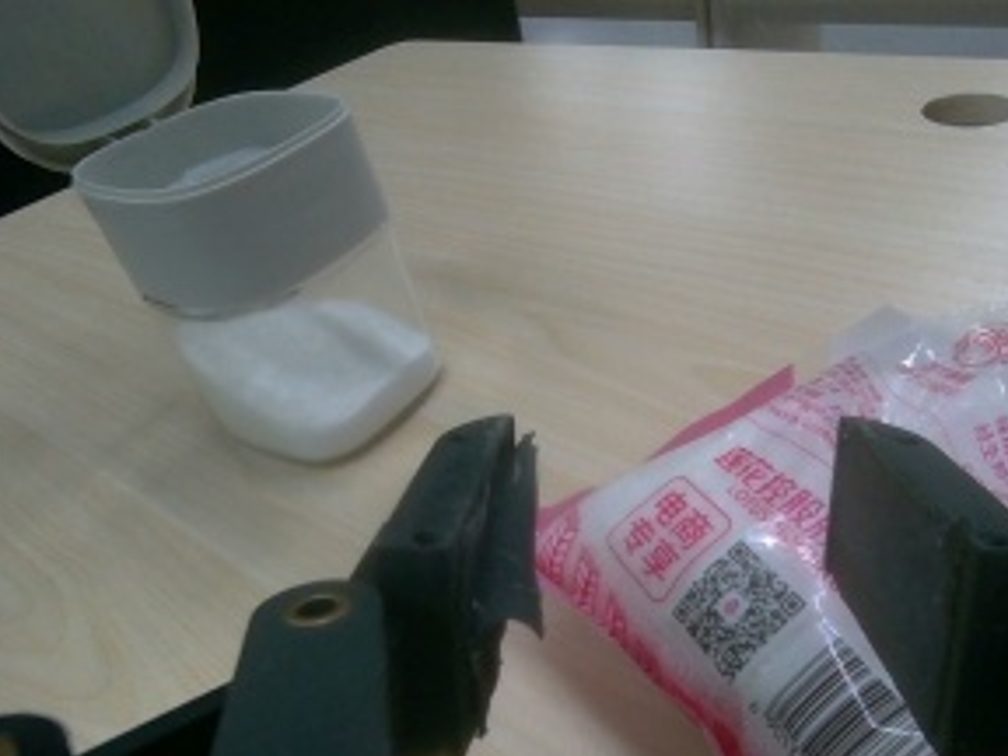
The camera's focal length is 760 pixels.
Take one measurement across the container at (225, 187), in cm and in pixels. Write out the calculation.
Actual size ~ 7.7 cm
Opposite edges: (110, 242), (299, 92)
Size in pixels = sqrt((299 - 110)**2 + (242 - 92)**2) = 241 px
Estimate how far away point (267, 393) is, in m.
0.251
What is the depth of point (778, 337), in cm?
28.3
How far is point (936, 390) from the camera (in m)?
0.193
